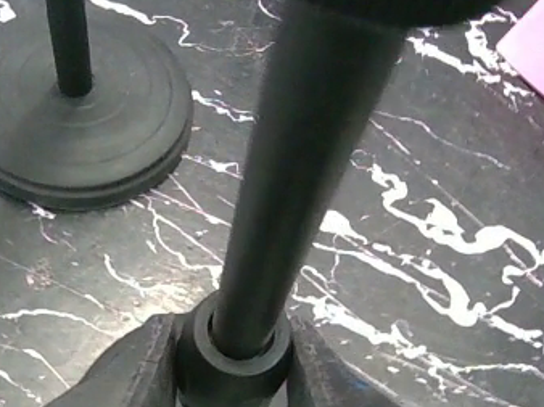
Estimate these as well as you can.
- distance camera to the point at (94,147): 29 centimeters
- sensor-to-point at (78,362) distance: 26 centimeters
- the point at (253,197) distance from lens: 8 centimeters
